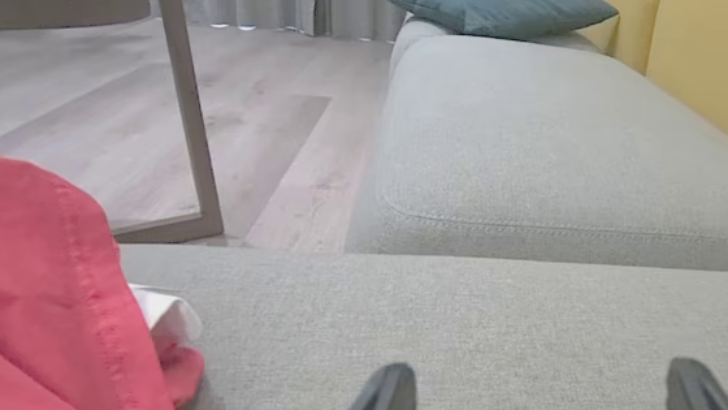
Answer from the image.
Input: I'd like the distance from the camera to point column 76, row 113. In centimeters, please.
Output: 216.1 cm
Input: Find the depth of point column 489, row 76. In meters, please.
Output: 1.119 m
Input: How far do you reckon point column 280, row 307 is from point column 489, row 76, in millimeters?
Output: 823 mm
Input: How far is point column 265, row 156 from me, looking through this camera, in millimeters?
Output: 1850 mm
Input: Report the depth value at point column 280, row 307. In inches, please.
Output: 15.3 in
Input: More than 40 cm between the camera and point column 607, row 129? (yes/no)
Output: Yes
